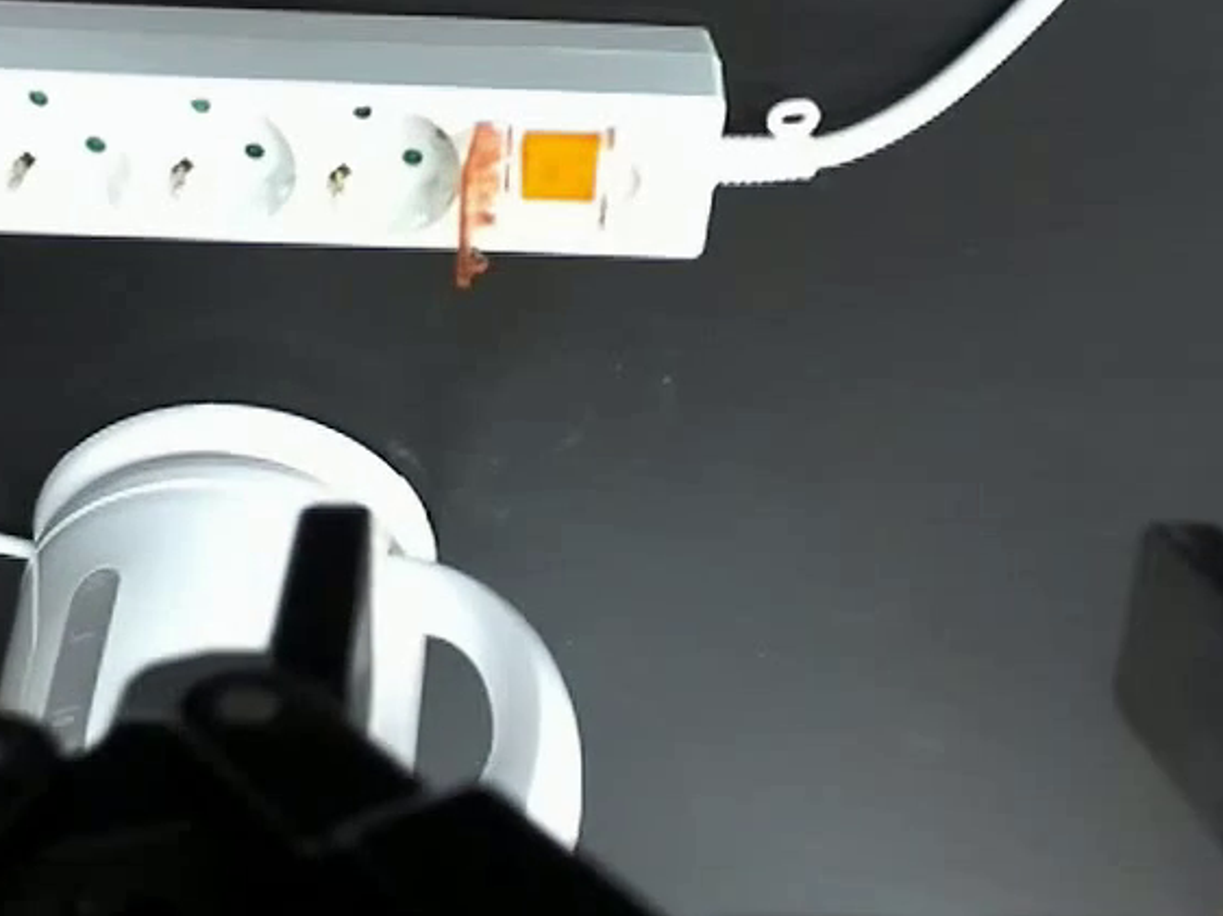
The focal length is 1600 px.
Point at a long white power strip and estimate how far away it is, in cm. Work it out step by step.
Pixel: (257, 127)
Edges: (63, 233), (72, 5)
Size in pixels = √((72 - 63)² + (233 - 5)²) = 228 px
Actual size ≈ 5.9 cm
Depth = focal length × actual size / size in pixels = 1600 × 5.9 / 228 = 41.4 cm
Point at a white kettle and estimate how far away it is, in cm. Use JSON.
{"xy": [181, 490], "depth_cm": 48.8}
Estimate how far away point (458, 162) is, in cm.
42.1
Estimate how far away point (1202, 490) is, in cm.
53.1
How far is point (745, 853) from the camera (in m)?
0.671
